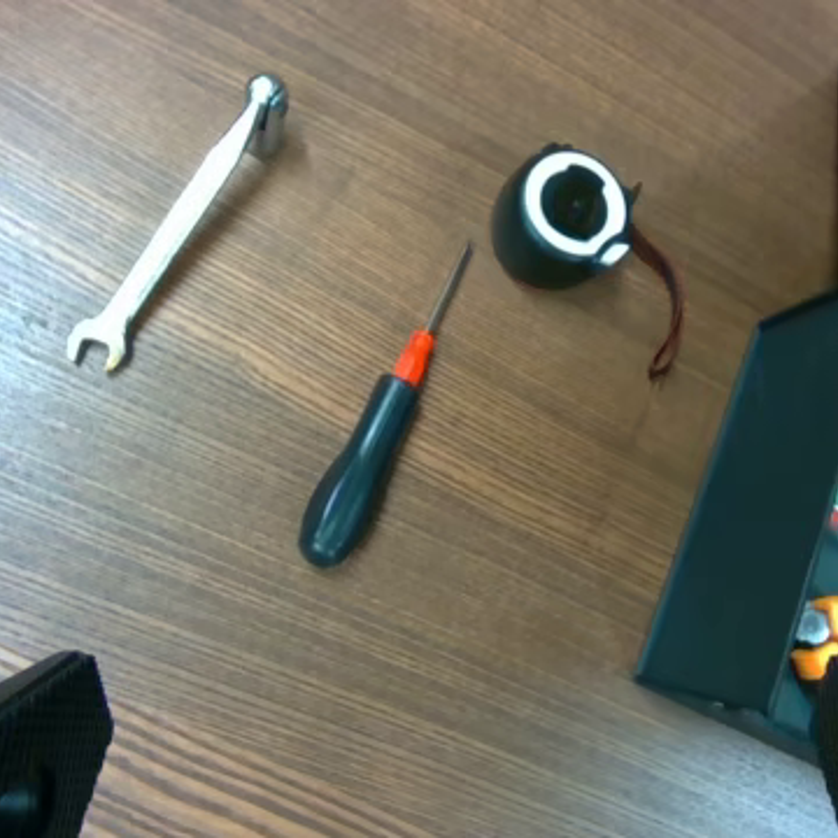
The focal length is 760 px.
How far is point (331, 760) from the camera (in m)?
0.276
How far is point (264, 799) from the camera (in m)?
0.268
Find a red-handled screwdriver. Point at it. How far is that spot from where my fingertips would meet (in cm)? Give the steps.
Where the fingertips would meet: pixel (458, 688), depth ~ 9.5 cm
Red-handled screwdriver: pixel (350, 492), depth ~ 28.0 cm
Forward = object depth - fingertip depth = 28.0 - 9.5 = 18.5 cm
Right of the fingertips ~ -4.2 cm
Down from the fingertips ~ -0.7 cm
Distance = sqrt(forward**2 + right**2 + down**2) = sqrt(18.5**2 + (-4.2)**2 + (-0.7)**2) = 19.0 cm
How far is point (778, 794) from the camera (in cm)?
32.7
